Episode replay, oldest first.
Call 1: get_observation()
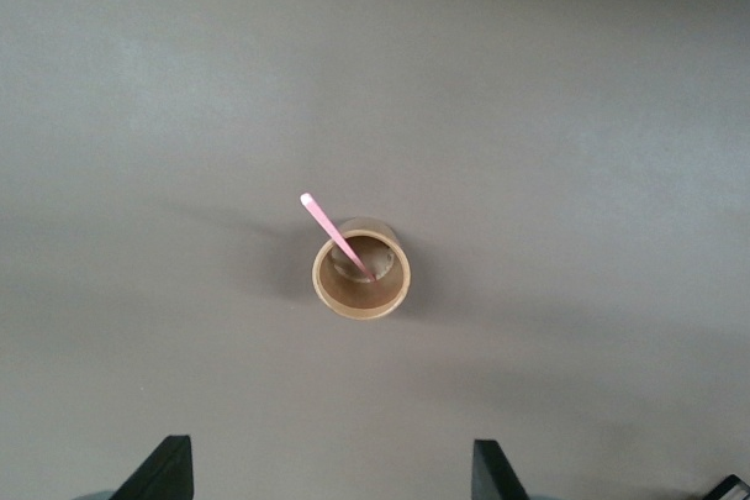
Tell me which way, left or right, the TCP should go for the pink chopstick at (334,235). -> left
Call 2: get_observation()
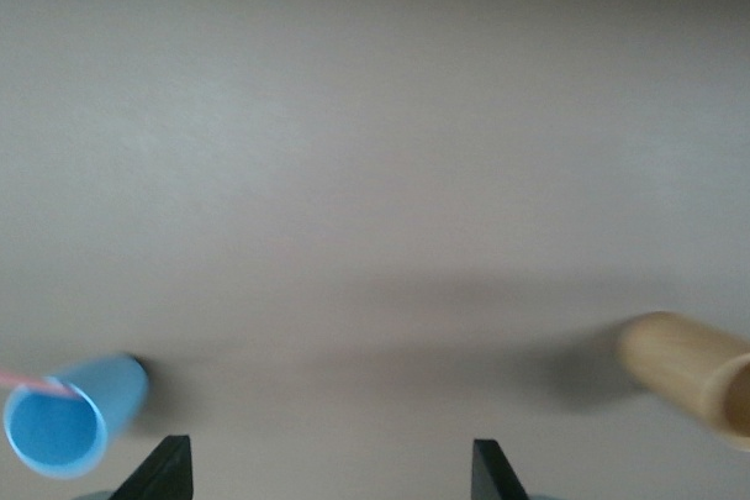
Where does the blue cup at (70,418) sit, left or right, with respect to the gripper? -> left
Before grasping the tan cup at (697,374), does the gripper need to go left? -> no
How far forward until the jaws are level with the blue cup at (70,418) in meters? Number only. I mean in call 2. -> 0.256
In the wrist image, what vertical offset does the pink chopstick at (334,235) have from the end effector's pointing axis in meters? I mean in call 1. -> 0.066 up
